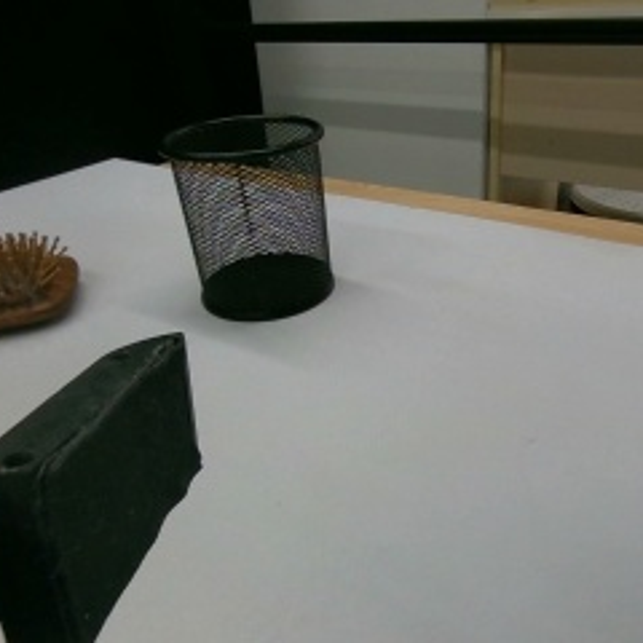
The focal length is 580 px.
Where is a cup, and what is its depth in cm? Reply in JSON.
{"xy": [242, 159], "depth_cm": 28.9}
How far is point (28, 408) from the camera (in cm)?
27.4
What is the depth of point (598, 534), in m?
0.198
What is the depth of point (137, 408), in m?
0.077
